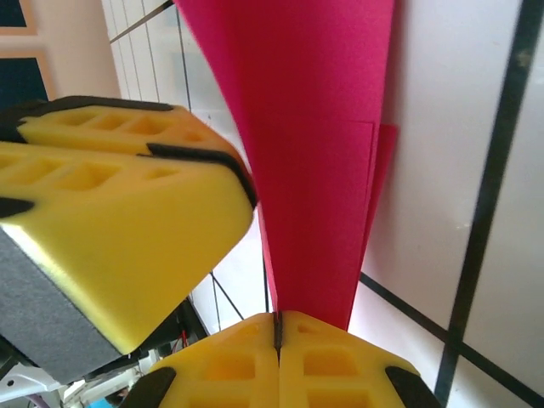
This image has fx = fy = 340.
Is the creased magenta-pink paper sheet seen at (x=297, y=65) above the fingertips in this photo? yes
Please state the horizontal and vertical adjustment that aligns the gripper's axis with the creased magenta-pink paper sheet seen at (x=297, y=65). right 4 mm / up 67 mm
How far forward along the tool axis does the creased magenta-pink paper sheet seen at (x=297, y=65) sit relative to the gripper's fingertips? 15 mm
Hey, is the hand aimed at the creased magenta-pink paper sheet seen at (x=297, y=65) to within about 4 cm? no
